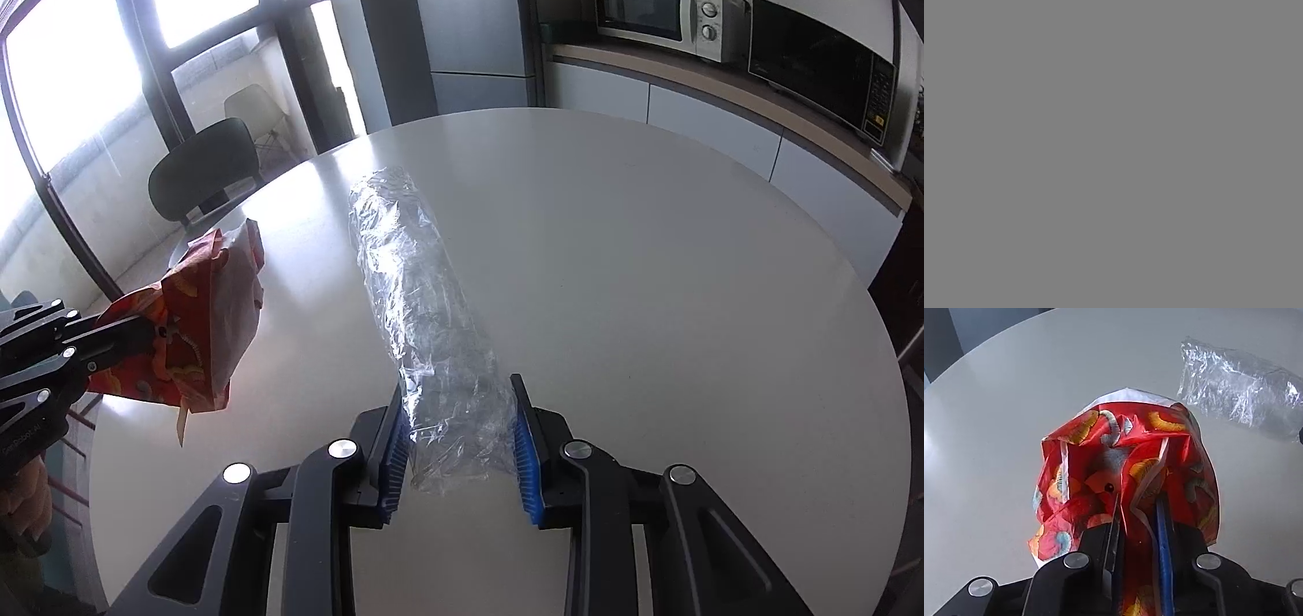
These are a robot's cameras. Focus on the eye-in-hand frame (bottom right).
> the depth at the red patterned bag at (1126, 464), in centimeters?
12.1 centimeters.
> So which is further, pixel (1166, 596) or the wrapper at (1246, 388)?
The wrapper at (1246, 388).
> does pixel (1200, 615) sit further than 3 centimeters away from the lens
Yes.
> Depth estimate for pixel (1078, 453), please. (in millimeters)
138 millimeters.
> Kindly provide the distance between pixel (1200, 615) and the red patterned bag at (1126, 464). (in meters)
0.066 meters.
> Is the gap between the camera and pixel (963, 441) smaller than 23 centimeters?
No.
